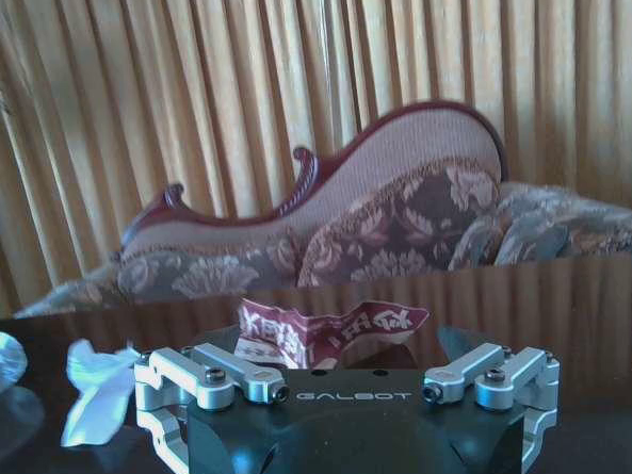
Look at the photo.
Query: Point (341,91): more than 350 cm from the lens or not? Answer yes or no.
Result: No
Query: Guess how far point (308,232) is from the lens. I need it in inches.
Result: Around 65.3 in
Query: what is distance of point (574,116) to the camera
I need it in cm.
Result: Around 211.5 cm
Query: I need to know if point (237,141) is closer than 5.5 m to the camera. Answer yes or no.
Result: Yes
